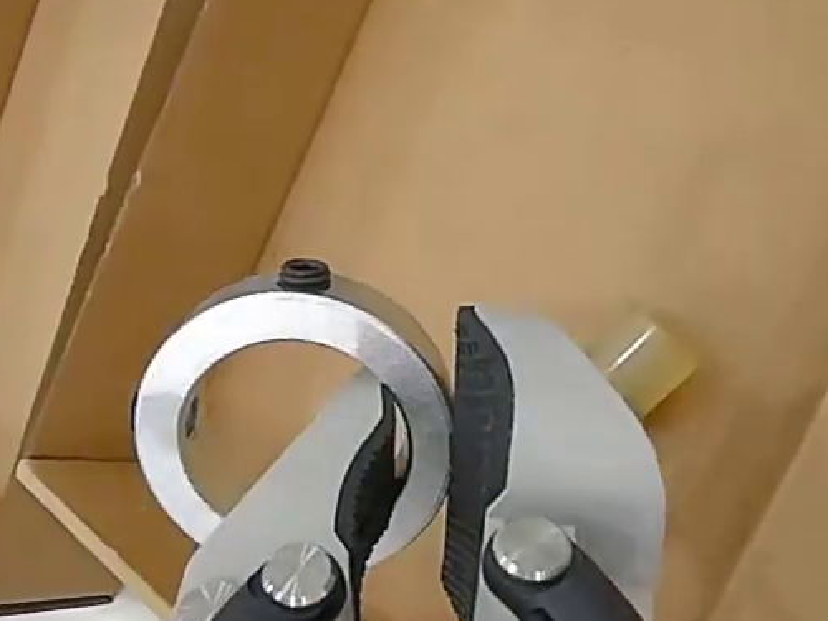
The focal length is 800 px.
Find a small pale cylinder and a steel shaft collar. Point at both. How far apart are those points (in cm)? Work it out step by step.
Small pale cylinder: at (645, 358), depth ≈ 22.1 cm
Steel shaft collar: at (166, 418), depth ≈ 13.0 cm
Gap across the image ≈ 10.0 cm
Depth gap = 22.1 - 13.0 = 9.1 cm
Total distance = √(gap across the image² + depth gap²) = √(10.0² + 9.1²) = 13.5 cm
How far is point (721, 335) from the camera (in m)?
0.219
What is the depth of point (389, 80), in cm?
29.2
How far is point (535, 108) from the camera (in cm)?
26.0
